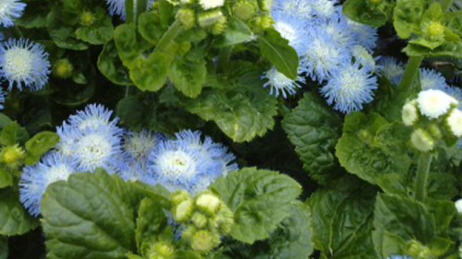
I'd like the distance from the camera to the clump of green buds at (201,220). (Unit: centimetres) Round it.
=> The depth is 44 cm.
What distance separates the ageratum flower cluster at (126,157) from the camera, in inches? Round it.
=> Depth: 20 in.
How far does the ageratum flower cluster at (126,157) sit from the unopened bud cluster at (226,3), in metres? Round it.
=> Around 0.08 m, point to point.
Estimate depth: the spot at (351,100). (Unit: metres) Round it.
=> I'd say 0.54 m.
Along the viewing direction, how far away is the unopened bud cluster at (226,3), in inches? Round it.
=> It's 19 in away.
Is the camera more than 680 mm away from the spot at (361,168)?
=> No.
